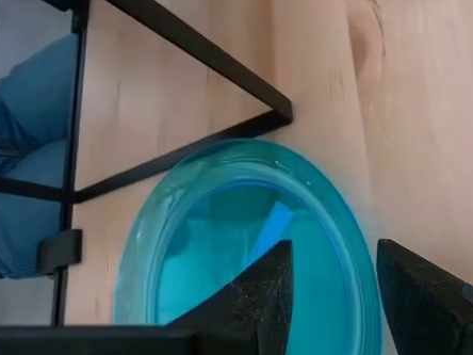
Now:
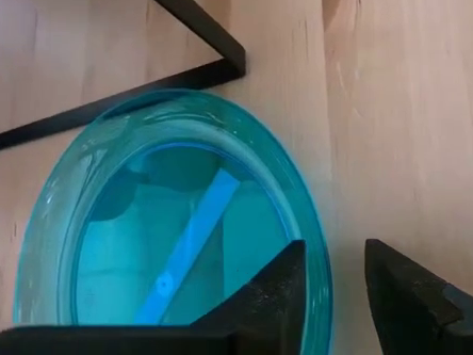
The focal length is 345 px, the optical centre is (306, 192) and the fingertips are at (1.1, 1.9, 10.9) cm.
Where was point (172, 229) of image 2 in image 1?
[238, 255]
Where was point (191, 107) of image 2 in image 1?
[248, 152]
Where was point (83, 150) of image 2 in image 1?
[166, 192]
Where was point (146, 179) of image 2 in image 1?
[215, 215]
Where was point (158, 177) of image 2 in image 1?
[224, 212]
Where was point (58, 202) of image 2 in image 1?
[145, 236]
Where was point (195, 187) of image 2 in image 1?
[256, 218]
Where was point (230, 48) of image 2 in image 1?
[277, 101]
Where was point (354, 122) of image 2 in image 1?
[387, 153]
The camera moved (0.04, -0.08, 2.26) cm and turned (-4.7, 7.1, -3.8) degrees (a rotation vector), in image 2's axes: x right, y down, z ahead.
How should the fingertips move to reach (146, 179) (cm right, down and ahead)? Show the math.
In image 1: (215, 215)
Lens distortion: small
With the camera's turn undone = (215, 215) rotated by (4.7, -7.1, 3.8) degrees = (167, 179)
Shift in x = 167 - 146 = 21 px
Pixels from centre = 167 - 306 = -139 px
Depth = (focal length · move right - pixels from centre · move ahead) / shift = (345 · 0.04 - (-139) · 2.26) / 21 = (13.8 - (-314.14)) / 21 = 327.94 / 21 = 15.6 cm
Right of the camera = (x - centre x) · depth / focal length = (146 - 306) · 15.6 / 345 = -7.2 cm
Down from the camera = (y - centre y) · depth / focal length = (179 - 192) · 15.6 / 345 = -0.6 cm
From the fingertips = (right, down, depth) - fingertips = (-7.2, -0.6, 15.6) - (1.1, 1.9, 10.9) = (-8.3, -2.5, 4.7) cm
Would the fingertips close on that exact spot? no
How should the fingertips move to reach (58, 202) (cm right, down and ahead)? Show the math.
In image 1: (145, 236)
Lens distortion: small
With the camera's turn undone = (145, 236) rotated by (4.7, -7.1, 3.8) degrees = (89, 197)
Shift in x = 89 - 58 = 31 px
Pixels from centre = 89 - 306 = -217 px
Depth = (focal length · move right - pixels from centre · move ahead) / shift = (345 · 0.04 - (-217) · 2.26) / 31 = (13.8 - (-490.42)) / 31 = 504.22 / 31 = 16.3 cm
Right of the camera ≈ -11.9 cm
Down from the camera ≈ 0.4 cm
From the fingertips = (right, down, depth) - fingertips = (-11.9, 0.4, 16.3) - (1.1, 1.9, 10.9) = (-13.0, -1.5, 5.4) cm
Would the fingertips close on that exact spot? no
